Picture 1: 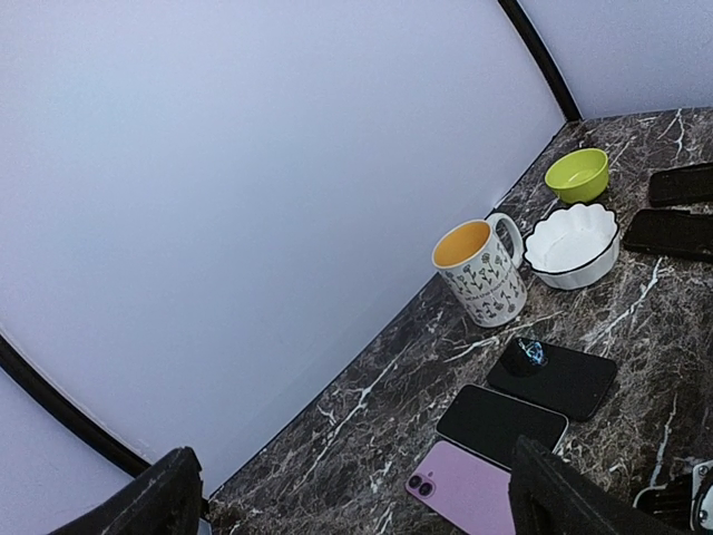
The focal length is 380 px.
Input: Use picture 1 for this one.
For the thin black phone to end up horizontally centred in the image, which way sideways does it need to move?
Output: left
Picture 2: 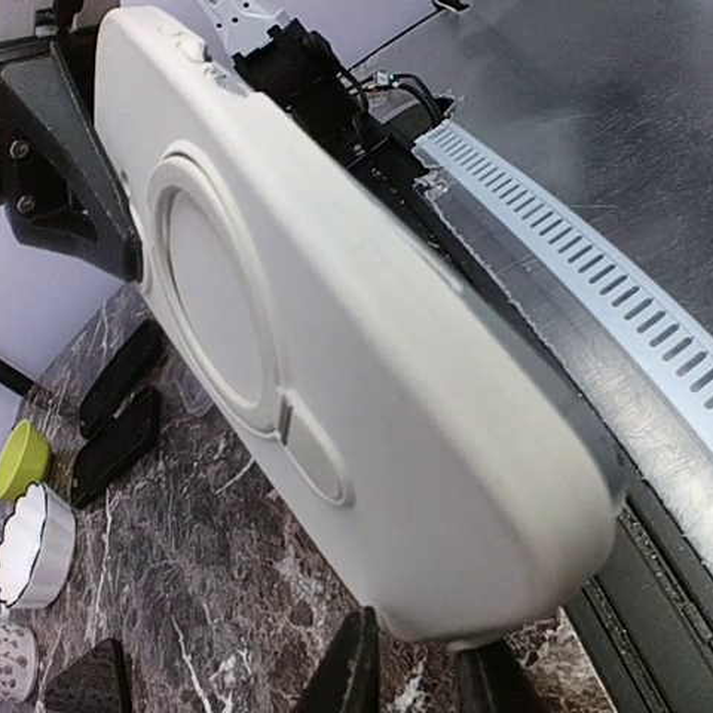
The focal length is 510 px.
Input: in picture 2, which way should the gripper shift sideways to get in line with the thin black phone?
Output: left
